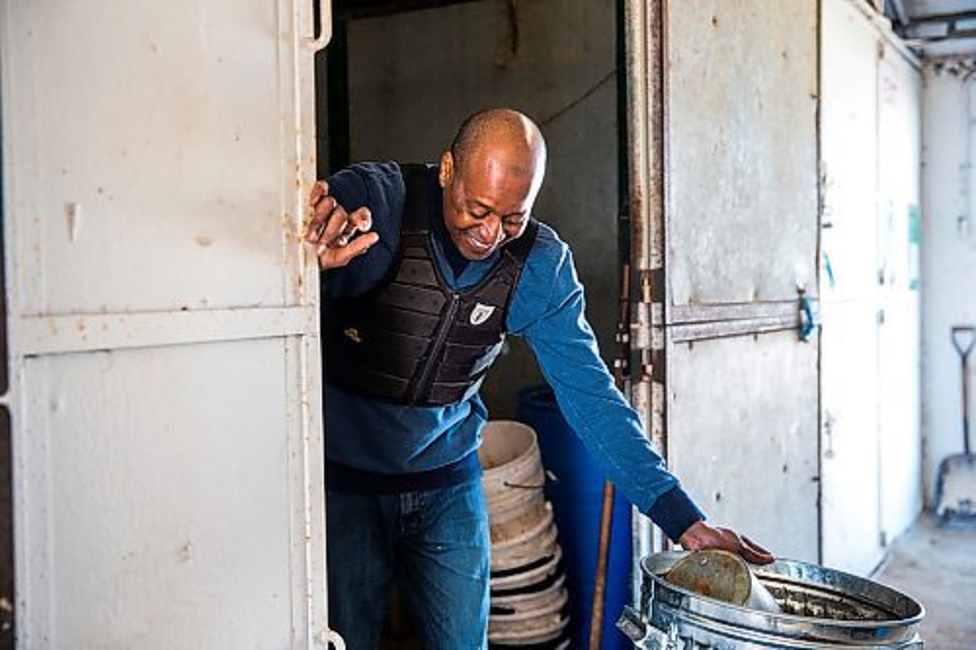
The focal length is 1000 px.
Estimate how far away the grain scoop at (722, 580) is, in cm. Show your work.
Edge pixels: (664, 574), (780, 609)
True size ≈ 21.9 cm
Size in pixels = √((780 - 664)² + (609 - 574)²) = 121 px
Depth = focal length × true size / size in pixels = 1000 × 21.9 / 121 = 181.0 cm
